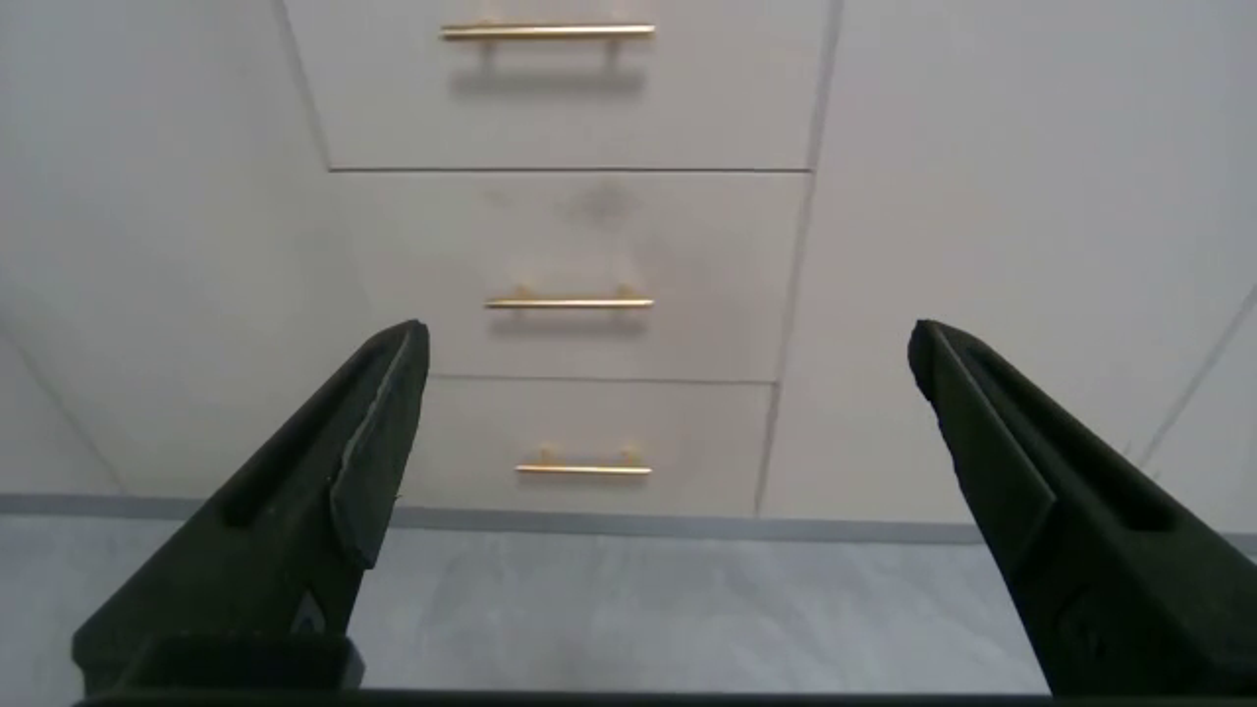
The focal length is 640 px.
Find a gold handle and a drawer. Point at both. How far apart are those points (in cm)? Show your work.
Gold handle: at (456, 32), depth ≈ 46.3 cm
Drawer: at (692, 99), depth ≈ 49.7 cm
Gap in the image plane ≈ 17.8 cm
Depth gap = 49.7 − 46.3 = 3.4 cm
Straight-line distance = √(gap in the image plane² + depth gap²) = √(17.8² + 3.4²) = 18.1 cm
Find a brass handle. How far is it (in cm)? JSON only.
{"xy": [546, 464], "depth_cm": 76.9}
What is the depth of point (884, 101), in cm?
49.0
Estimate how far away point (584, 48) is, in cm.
47.7
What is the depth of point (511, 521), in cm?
86.3
